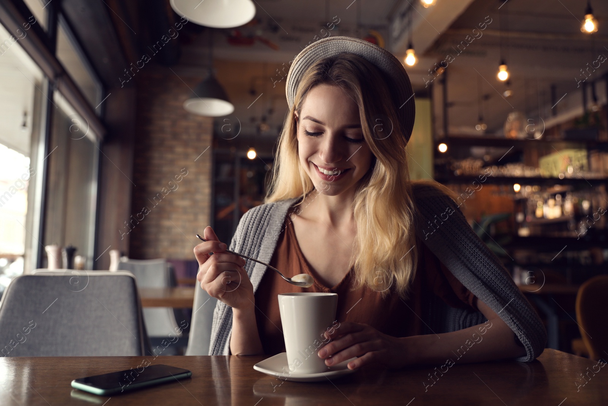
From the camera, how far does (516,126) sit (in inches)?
220

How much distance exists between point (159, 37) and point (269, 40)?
1286mm

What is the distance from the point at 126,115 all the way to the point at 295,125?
16.1 feet

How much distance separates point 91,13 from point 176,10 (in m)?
1.62

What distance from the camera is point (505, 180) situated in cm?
554

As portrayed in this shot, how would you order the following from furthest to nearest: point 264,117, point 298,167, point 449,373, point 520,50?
point 264,117, point 520,50, point 298,167, point 449,373

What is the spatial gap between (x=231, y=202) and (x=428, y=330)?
6.29 metres

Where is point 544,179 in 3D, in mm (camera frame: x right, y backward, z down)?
(2961, -5641, -290)

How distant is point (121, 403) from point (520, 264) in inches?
226

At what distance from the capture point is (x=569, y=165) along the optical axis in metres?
6.41

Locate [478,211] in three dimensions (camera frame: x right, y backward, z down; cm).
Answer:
(335, -879, 16)

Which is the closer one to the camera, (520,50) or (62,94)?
(62,94)

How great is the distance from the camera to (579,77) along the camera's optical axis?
19.4ft

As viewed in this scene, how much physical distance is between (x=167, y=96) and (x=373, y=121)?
533 cm

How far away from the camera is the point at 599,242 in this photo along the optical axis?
18.5 feet

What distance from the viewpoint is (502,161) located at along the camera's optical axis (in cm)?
891

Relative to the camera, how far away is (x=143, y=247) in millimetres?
5676

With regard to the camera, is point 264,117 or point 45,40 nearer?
point 45,40

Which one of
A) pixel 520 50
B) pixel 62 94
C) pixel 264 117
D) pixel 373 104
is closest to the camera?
pixel 373 104

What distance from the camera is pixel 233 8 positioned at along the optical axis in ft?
7.97

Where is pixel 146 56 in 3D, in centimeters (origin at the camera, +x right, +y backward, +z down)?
(-184, -537, -172)

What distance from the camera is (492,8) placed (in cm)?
490

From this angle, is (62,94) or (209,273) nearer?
(209,273)
